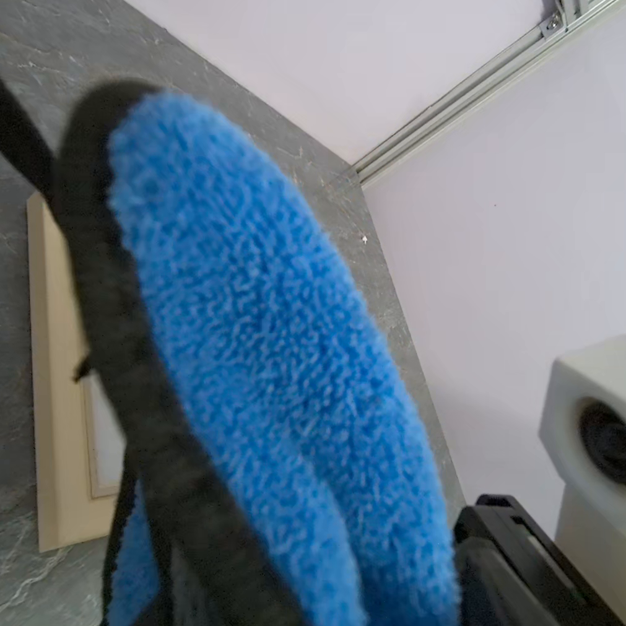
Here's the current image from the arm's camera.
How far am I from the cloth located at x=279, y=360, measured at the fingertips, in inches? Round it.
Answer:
The gap is 2 inches.
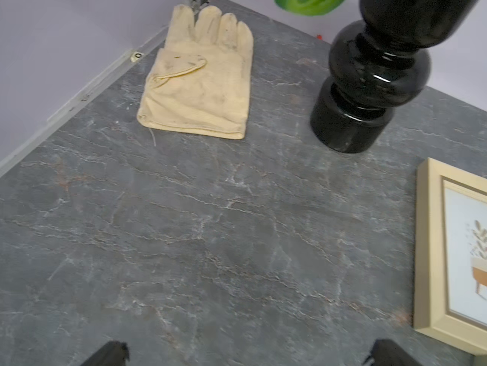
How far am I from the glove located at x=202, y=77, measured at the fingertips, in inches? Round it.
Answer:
The gap is 13 inches.
